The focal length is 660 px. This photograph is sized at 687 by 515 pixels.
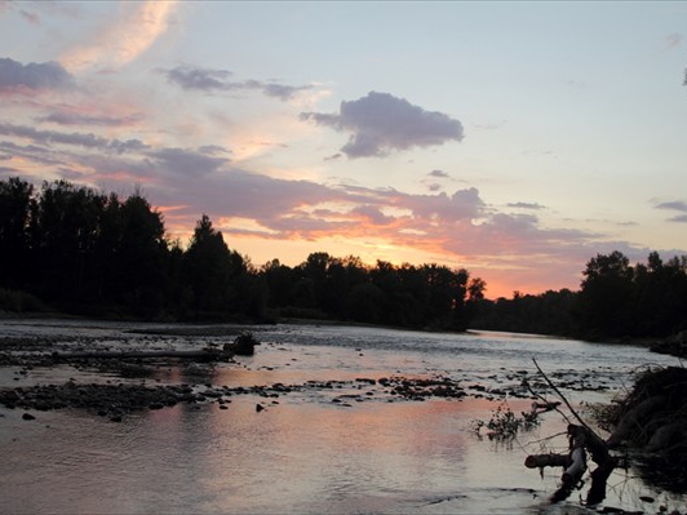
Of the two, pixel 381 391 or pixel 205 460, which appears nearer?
pixel 205 460

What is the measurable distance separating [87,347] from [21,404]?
76.5 feet

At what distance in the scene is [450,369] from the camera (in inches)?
1604

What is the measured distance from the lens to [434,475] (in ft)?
41.0

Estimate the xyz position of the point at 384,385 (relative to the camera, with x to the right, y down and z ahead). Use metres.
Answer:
(1.73, 5.45, 28.20)

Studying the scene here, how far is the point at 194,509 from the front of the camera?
31.4 feet

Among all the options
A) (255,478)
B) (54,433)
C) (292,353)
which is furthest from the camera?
(292,353)

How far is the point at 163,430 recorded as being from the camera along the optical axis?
50.0 ft

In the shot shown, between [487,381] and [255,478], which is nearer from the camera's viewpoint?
[255,478]

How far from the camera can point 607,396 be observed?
92.4 ft

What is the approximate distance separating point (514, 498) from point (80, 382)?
54.0ft

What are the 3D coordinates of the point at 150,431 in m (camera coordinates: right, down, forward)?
(-4.39, 3.97, 15.02)

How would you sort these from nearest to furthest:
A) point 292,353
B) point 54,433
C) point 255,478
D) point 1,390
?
1. point 255,478
2. point 54,433
3. point 1,390
4. point 292,353

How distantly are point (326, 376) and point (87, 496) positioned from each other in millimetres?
21636

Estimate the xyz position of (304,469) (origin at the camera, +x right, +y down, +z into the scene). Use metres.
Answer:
(-0.74, 3.99, 12.47)

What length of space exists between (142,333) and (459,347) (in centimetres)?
3587

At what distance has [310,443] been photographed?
14869 millimetres

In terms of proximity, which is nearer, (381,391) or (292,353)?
(381,391)

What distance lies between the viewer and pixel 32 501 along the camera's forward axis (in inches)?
373

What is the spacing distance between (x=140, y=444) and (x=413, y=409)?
32.9ft

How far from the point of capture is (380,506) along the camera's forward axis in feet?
33.6

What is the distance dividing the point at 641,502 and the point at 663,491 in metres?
1.07

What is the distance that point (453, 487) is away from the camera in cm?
1169
